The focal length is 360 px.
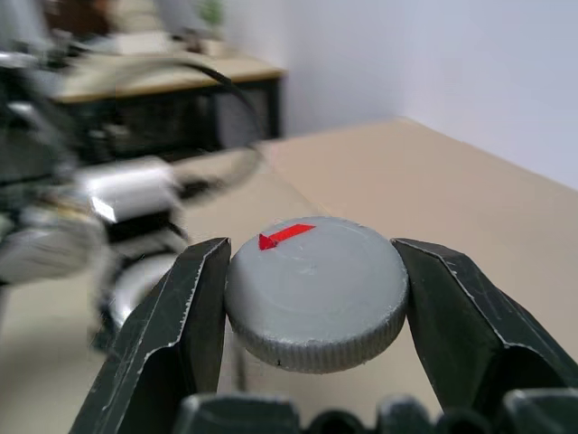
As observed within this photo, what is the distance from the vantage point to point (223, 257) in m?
0.10

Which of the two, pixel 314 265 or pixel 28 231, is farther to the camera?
pixel 28 231

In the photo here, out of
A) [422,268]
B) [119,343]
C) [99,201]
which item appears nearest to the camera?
[119,343]

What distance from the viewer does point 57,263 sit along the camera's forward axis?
25.0 cm

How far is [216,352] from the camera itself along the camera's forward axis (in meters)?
0.08

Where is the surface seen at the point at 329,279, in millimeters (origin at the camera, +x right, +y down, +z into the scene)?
(11, 16, 90)

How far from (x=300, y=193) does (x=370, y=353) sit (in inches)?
20.24

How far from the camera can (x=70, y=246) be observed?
24.3 cm

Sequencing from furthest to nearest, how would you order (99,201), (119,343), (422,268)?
(99,201) → (422,268) → (119,343)

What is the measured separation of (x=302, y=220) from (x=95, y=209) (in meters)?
0.14

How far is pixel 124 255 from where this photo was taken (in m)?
0.22

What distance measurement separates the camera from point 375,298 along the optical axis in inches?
3.27

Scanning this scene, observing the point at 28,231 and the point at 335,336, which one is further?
the point at 28,231

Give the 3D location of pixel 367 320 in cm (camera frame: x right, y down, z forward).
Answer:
(1.8, 2.3, 7.8)

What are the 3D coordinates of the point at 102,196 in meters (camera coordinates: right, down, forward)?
(-0.099, -0.011, 0.195)

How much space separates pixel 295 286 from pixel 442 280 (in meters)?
0.03

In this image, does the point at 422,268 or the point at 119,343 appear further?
the point at 422,268

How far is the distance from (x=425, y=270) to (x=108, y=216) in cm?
17.5

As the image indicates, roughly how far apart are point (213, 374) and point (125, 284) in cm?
15.2

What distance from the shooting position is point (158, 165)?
0.21m

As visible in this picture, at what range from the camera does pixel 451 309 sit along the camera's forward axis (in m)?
0.07

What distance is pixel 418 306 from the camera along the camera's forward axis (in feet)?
0.28

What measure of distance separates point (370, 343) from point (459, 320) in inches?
0.75
